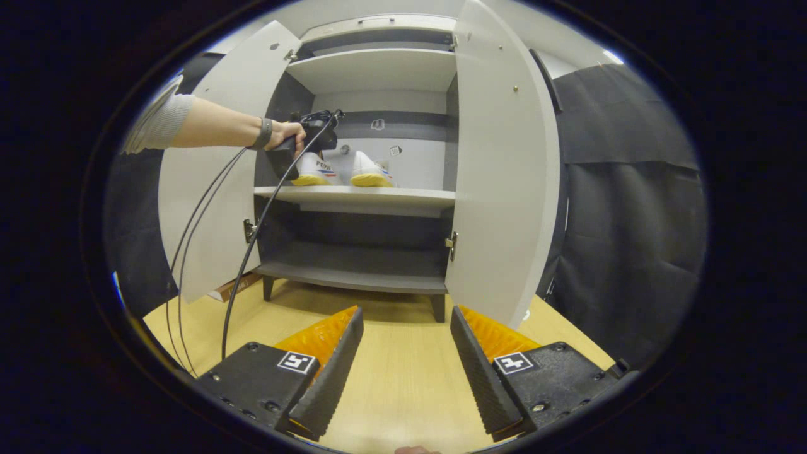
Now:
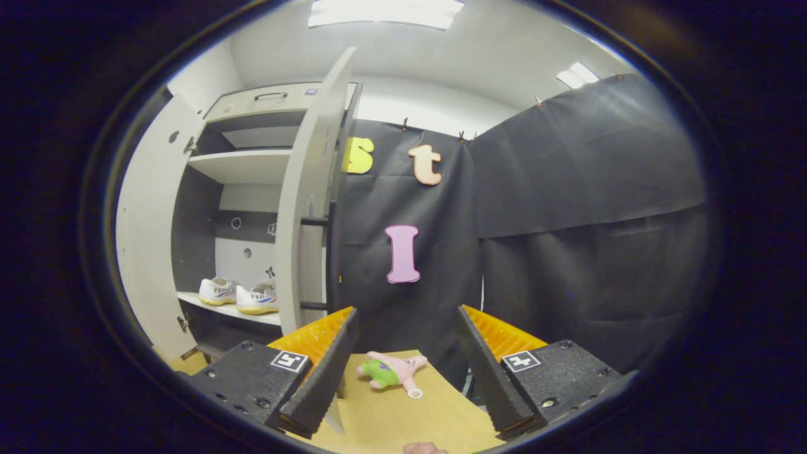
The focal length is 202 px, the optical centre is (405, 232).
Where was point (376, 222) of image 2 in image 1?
hidden
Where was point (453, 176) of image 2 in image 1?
hidden
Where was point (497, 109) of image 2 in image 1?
[559, 63]
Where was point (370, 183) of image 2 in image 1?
hidden
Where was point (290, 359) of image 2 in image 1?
on the gripper
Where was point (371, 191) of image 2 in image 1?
hidden
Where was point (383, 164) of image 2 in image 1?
hidden
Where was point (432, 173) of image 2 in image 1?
hidden
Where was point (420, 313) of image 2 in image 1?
hidden
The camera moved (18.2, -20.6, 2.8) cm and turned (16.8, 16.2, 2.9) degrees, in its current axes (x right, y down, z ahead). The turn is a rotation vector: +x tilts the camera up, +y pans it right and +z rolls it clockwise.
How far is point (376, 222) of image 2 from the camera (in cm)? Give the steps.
Match in image 1: hidden, so can't triangulate
Depth by eye ≈ 93.4 cm
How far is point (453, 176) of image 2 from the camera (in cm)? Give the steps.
Match in image 1: hidden, so can't triangulate
Depth by eye ≈ 107.2 cm
